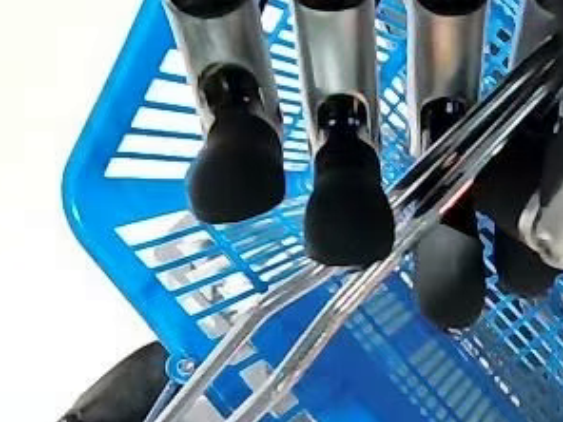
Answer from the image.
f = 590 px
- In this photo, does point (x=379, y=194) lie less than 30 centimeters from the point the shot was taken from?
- yes
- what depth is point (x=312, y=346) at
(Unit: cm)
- approx. 17.6 centimeters
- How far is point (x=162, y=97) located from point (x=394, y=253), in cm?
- approx. 23.4 centimeters
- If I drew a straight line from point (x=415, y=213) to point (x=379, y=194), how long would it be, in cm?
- approx. 1.6 centimeters
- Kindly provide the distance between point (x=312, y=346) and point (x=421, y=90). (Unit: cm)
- approx. 8.3 centimeters
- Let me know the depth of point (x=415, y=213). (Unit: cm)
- approx. 12.6 centimeters
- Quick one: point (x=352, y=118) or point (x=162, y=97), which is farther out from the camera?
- point (x=162, y=97)
